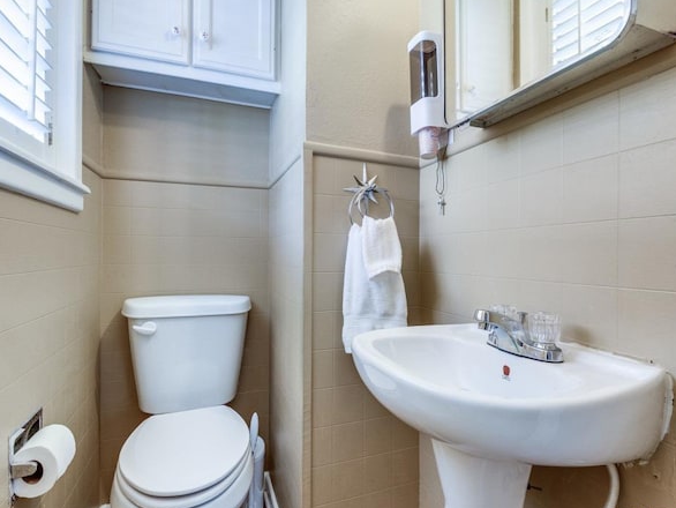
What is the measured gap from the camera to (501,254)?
2.89 ft

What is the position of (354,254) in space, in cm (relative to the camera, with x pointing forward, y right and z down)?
(102, 5, 0)

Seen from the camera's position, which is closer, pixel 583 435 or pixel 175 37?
pixel 583 435

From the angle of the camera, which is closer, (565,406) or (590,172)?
(565,406)

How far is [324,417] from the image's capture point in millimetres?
1056

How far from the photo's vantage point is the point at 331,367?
3.50ft

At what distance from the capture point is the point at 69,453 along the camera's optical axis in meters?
0.82

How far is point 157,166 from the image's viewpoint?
1446 millimetres

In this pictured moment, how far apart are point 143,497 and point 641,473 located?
3.58 ft

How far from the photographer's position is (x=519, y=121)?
0.83 metres

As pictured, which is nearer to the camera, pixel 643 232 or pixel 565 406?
pixel 565 406

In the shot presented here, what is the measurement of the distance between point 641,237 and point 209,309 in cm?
126

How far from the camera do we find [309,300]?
104 cm

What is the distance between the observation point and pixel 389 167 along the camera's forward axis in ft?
3.74

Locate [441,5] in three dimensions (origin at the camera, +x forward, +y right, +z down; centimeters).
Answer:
(108, 32, -77)

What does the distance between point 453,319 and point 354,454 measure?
20.7 inches

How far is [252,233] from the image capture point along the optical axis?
1566 mm

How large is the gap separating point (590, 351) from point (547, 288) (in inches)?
6.0

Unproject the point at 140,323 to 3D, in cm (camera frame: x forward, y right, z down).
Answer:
(126, -71, 25)

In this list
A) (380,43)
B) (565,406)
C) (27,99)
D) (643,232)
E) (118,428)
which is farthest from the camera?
(118,428)

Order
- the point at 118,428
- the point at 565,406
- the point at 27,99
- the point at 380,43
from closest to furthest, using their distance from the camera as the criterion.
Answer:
the point at 565,406
the point at 27,99
the point at 380,43
the point at 118,428

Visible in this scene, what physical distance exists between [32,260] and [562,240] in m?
1.22

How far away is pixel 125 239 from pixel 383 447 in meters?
1.25
